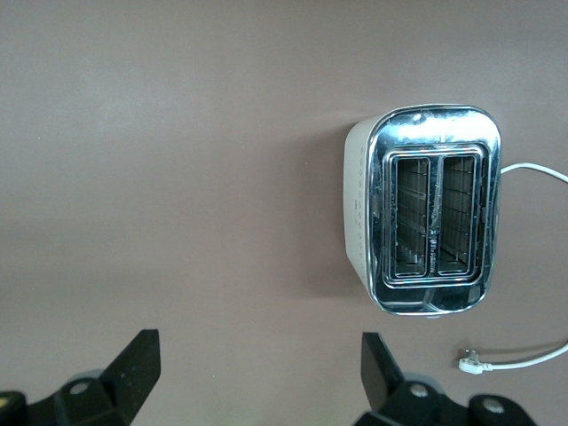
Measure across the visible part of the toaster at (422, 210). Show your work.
True span ≈ 24.5 cm
Edges: (422, 106), (422, 314)
Span in pixels = 314 - 106 = 208 px
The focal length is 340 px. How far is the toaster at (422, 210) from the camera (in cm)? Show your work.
Distance = focal length * true span / span in pixels = 340 * 24.5 / 208 = 40.0 cm
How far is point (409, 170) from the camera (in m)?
0.44
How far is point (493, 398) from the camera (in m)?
0.10
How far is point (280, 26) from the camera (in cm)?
52.1
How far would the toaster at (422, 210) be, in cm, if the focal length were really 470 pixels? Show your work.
Distance = focal length * true span / span in pixels = 470 * 24.5 / 208 = 55.4 cm
